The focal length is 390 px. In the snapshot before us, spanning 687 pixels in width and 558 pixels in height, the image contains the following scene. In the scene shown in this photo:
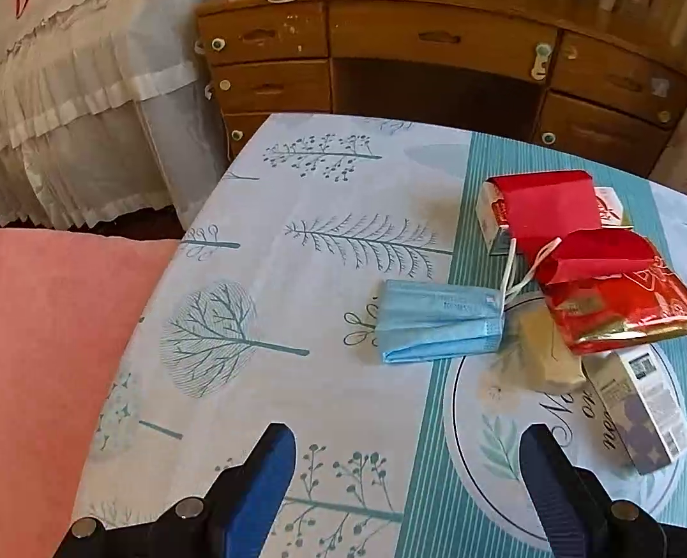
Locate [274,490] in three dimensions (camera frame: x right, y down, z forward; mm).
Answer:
(-19, 52, 88)

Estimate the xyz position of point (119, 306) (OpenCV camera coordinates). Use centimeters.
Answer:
(-31.5, 2.8, 48.6)

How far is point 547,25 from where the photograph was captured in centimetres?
59.9

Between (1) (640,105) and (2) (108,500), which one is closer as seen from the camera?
(2) (108,500)

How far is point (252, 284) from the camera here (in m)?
0.316

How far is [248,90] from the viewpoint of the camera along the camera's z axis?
3.070 ft

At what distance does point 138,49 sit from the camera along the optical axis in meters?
0.775

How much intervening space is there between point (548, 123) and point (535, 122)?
0.031 metres

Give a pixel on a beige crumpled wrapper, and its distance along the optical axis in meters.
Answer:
[544, 345], 0.236 meters

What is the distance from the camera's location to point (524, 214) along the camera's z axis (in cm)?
27.1

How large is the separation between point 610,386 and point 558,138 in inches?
31.02

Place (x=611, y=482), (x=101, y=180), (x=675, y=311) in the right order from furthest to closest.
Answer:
(x=101, y=180) → (x=675, y=311) → (x=611, y=482)

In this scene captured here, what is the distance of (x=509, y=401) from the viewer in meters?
0.240

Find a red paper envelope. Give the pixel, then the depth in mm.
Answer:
(544, 205), 269 mm

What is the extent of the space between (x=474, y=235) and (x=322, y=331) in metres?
0.155

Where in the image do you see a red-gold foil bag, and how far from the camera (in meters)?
(621, 294), 0.231 meters

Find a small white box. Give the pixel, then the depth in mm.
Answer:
[640, 403], 191 mm

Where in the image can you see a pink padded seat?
(8,377)

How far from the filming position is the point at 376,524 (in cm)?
20.4

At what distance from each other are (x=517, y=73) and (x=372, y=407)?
79.3 centimetres

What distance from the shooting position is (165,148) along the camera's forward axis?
40.43 inches

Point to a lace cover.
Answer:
(72, 90)
